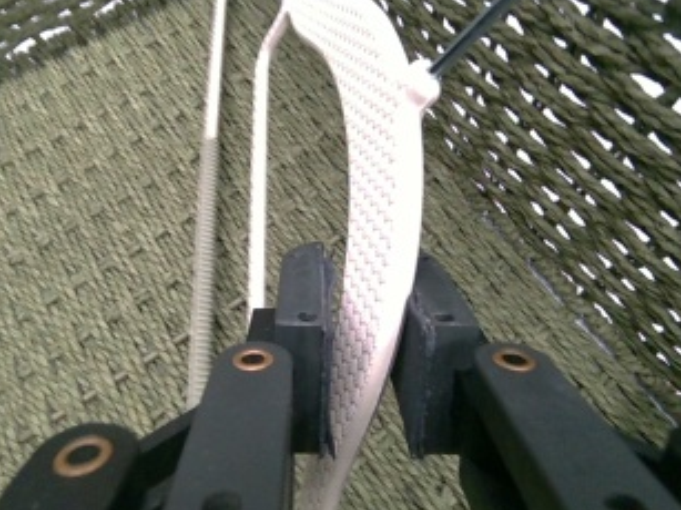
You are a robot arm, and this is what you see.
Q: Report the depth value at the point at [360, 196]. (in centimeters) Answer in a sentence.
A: The range from the camera to the point at [360, 196] is 8.9 centimetres.
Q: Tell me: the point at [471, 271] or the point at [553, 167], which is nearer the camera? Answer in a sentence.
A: The point at [471, 271] and the point at [553, 167] differ in depth, and the closer of them is the point at [553, 167].
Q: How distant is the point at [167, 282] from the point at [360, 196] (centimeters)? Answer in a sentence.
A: Between the point at [360, 196] and the point at [167, 282], the distance is 13.4 centimetres.
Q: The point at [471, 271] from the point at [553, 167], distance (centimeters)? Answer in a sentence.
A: The direct distance between the point at [471, 271] and the point at [553, 167] works out to 5.3 centimetres.
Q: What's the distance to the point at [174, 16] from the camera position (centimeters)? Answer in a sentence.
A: The photo places the point at [174, 16] at a depth of 25.6 centimetres.
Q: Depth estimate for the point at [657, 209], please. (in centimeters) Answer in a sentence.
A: The distance between the lens and the point at [657, 209] is 14.0 centimetres.
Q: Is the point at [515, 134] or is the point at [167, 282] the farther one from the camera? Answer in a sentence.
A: Out of the point at [515, 134] and the point at [167, 282], the one further from the camera is the point at [167, 282].
